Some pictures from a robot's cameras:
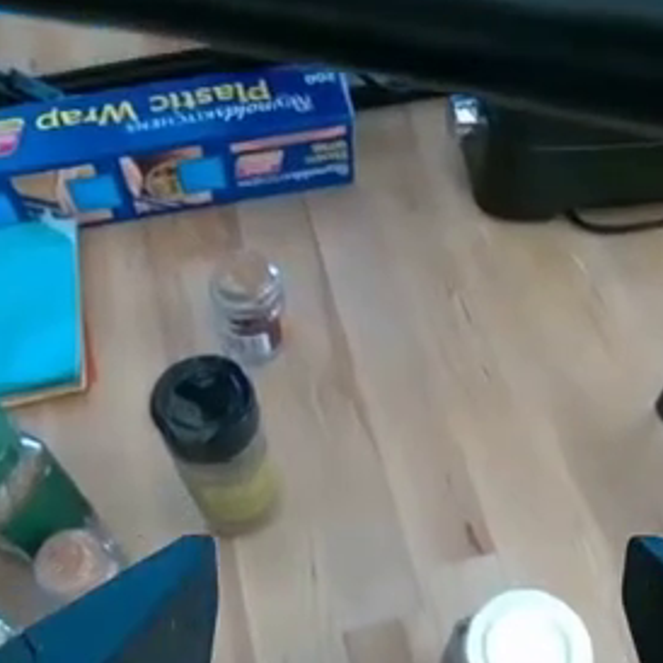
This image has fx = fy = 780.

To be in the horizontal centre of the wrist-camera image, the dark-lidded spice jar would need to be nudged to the right.
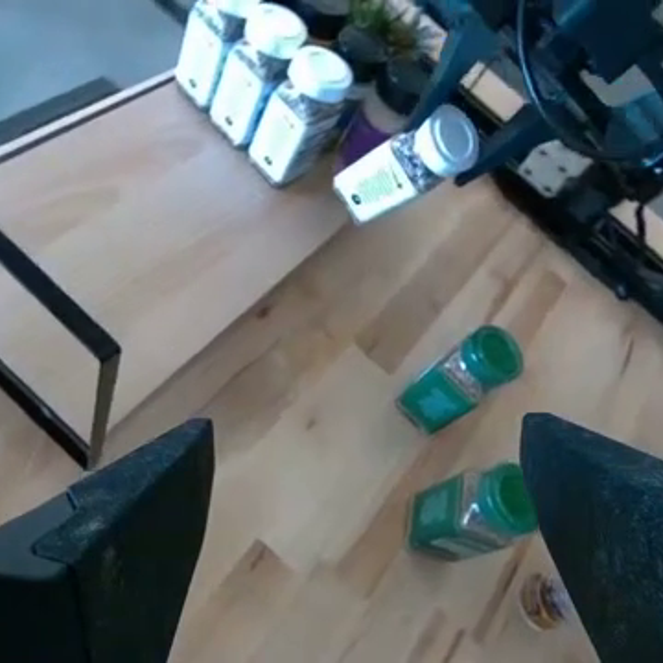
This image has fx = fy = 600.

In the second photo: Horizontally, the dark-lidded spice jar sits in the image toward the right.
